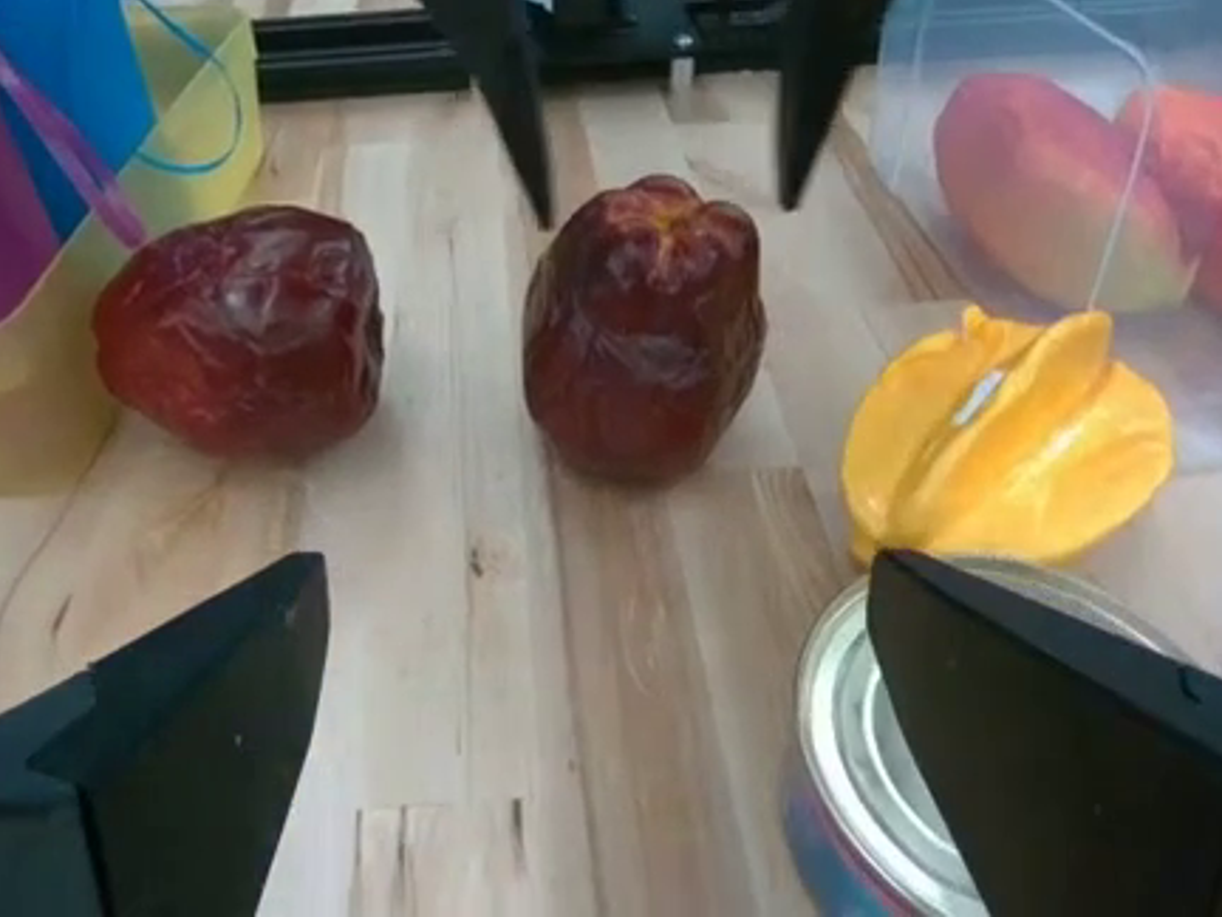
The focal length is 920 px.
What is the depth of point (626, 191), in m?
0.26
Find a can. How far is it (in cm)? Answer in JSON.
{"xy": [875, 856], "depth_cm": 16.1}
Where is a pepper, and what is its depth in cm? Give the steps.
Location: (1008, 459)
Edges: (850, 434), (1172, 434)
Size in pixels = 1172 - 850 = 322 px
Actual size: about 8.1 cm
Depth = focal length * actual size / size in pixels = 920 * 8.1 / 322 = 23.1 cm
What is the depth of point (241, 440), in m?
0.27
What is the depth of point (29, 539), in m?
0.28
